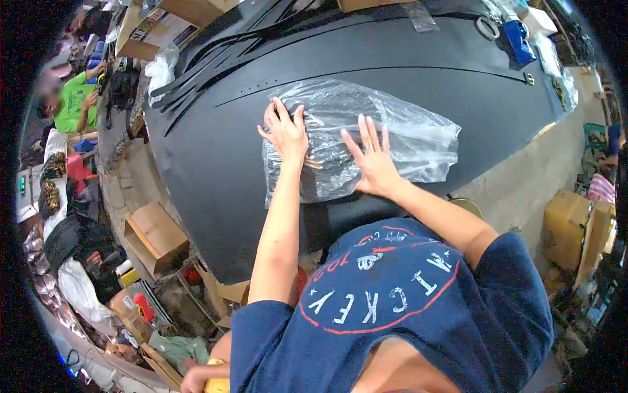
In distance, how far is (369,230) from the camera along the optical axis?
1.252 ft

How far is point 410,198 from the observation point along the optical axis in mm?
364

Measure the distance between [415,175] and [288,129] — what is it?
30.3cm

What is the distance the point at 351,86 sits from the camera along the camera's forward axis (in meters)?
0.396

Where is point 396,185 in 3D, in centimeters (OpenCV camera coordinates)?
(14.0, -1.6, 38.1)

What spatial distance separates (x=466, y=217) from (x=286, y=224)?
346 millimetres

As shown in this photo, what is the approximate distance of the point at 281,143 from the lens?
1.319 ft

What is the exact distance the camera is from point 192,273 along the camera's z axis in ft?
3.971

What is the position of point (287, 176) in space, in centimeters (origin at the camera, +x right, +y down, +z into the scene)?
(-7.4, -3.4, 38.4)

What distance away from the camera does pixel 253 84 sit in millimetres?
442

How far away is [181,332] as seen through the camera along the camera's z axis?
2.688 feet

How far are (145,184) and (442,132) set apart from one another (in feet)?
6.256

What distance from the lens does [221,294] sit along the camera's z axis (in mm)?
1235

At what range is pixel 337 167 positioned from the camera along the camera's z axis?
432 mm

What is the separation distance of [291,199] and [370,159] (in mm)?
178

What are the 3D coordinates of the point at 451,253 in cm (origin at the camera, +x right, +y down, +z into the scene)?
(17.0, 8.0, 22.3)

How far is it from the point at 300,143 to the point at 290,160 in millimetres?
41
